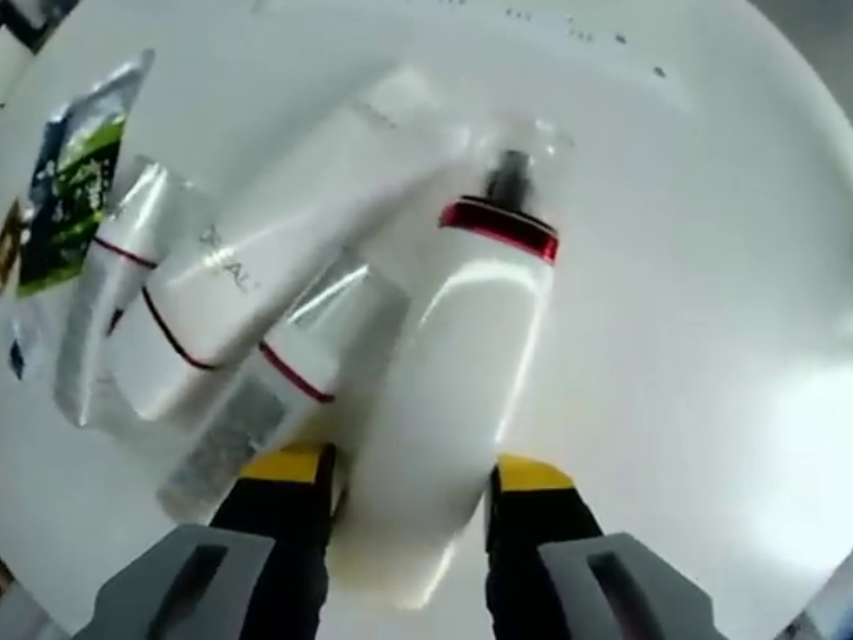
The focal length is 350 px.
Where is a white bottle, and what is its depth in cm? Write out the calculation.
Position in the image: (463, 357)
Endpoints: (400, 341), (523, 384)
Size in the image = √((523 - 400)² + (384 - 341)²) = 130 px
Physical size ≈ 3.7 cm
Depth = focal length × physical size / size in the image = 350 × 3.7 / 130 = 10.0 cm
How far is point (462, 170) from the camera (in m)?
0.14
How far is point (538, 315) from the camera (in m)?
0.10
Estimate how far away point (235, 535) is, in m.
0.06
